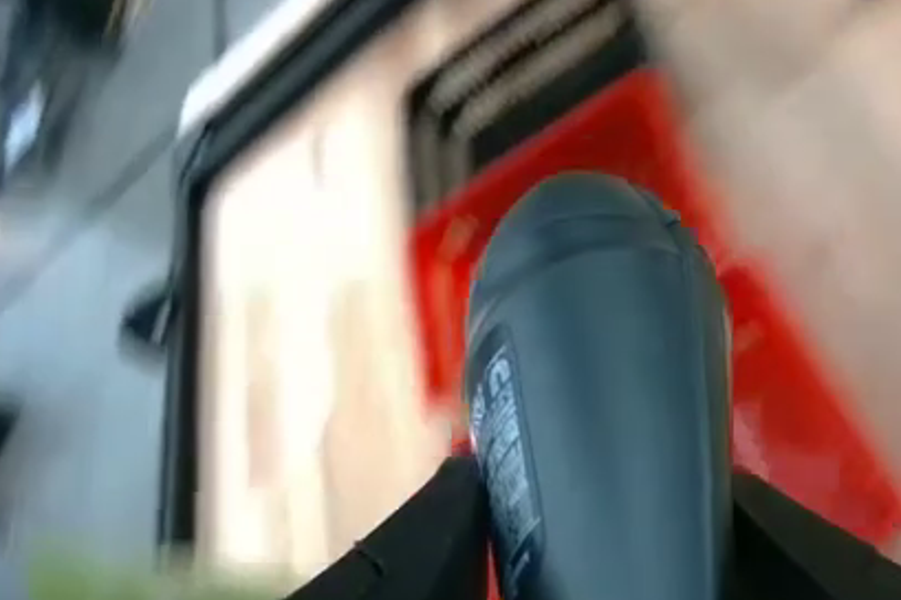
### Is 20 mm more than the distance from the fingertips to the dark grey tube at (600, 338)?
No.

